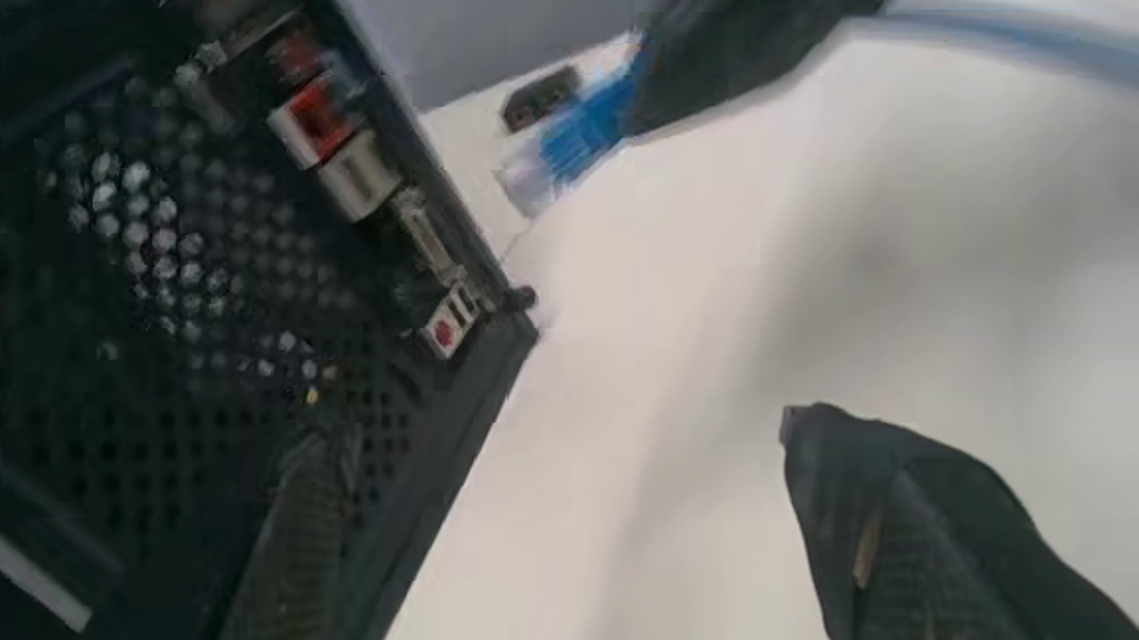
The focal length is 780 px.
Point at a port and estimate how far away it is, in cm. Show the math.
Location: (360, 180)
Edges: (343, 148), (380, 204)
Apparent size = √((380 − 343)² + (204 − 148)²) = 67 px
True size ≈ 2.1 cm
Distance from the camera = focal length × true size ÷ apparent size = 780 × 2.1 ÷ 67 = 24.4 cm
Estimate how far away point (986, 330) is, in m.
0.204
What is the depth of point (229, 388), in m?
0.204
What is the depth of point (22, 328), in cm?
16.5
